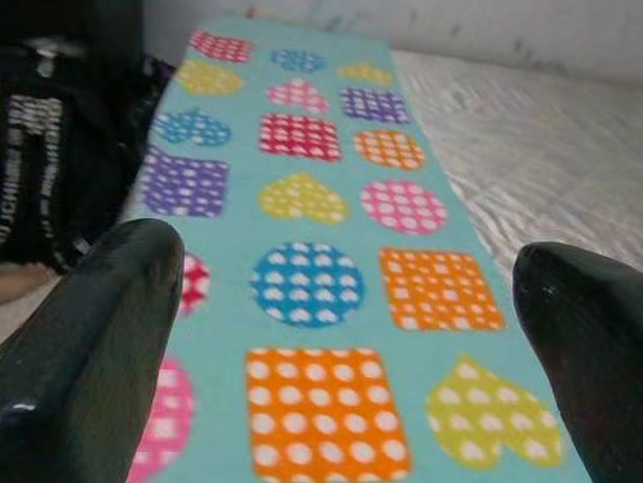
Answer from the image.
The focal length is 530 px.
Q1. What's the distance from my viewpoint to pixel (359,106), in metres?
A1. approximately 1.000 m

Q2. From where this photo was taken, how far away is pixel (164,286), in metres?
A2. approximately 0.091 m

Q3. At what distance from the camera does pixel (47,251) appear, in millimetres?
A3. approximately 1026 mm

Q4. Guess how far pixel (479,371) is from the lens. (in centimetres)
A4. approximately 54.0 cm

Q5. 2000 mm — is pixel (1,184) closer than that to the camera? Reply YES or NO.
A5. YES

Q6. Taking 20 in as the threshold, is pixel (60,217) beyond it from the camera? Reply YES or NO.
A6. YES

